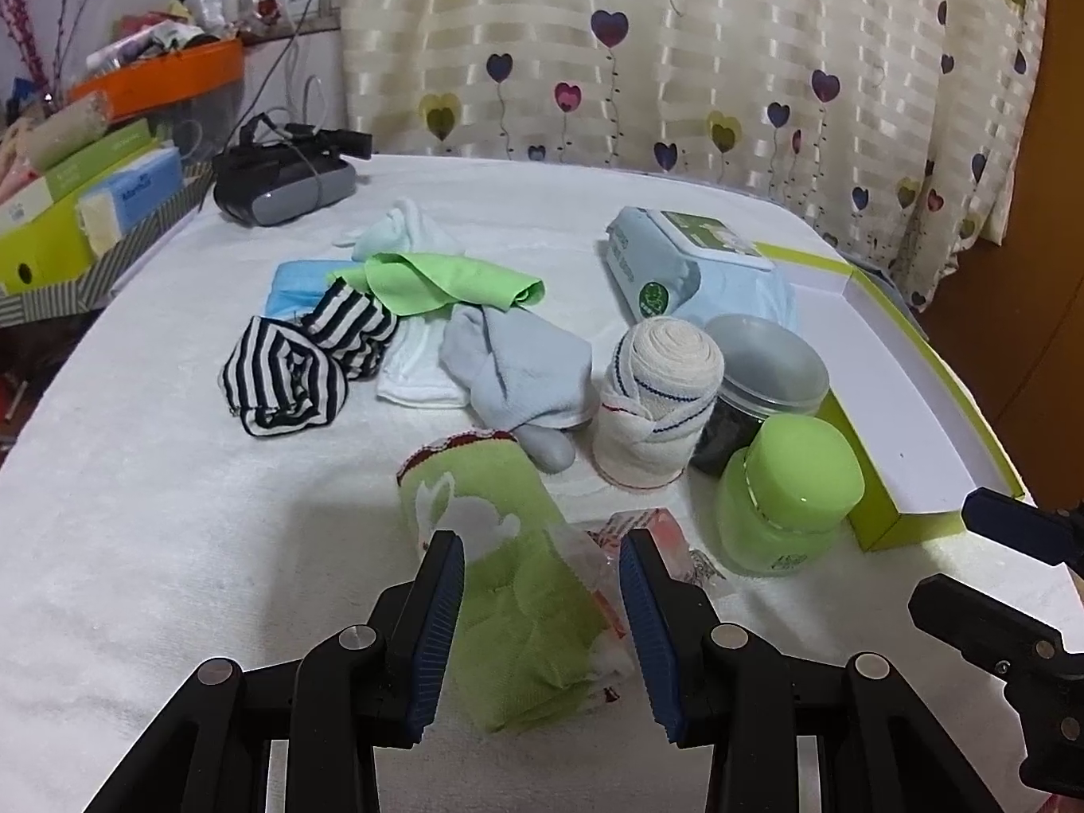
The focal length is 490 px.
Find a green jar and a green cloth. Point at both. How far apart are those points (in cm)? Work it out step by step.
Green jar: at (785, 494), depth ≈ 16.1 cm
Green cloth: at (413, 283), depth ≈ 24.2 cm
Difference in the image plane ≈ 18.2 cm
Depth difference = 24.2 - 16.1 = 8.1 cm
Total distance = sqrt(difference in the image plane^2 + depth difference^2) = sqrt(18.2^2 + 8.1^2) = 19.9 cm
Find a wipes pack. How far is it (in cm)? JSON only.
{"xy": [674, 264], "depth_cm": 27.0}
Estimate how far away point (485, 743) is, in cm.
13.9
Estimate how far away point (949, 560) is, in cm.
20.2
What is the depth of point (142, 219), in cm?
36.1
